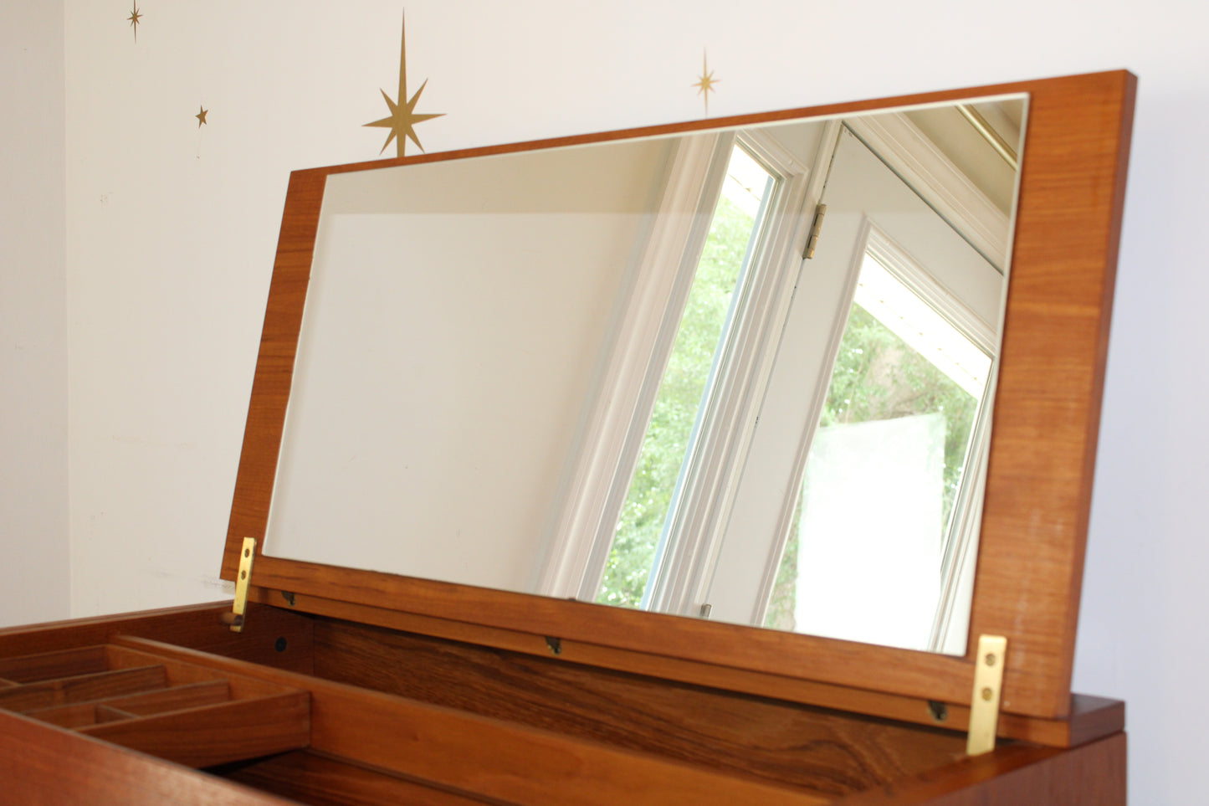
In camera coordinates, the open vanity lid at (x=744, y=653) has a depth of 113.5 centimetres.
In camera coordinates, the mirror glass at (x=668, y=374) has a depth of 130.3 centimetres.
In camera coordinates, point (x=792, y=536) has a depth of 119.5 centimetres.
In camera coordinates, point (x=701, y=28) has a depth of 144.3 centimetres.
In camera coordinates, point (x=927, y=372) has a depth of 116.4 centimetres.
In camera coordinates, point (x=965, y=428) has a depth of 112.0 centimetres.
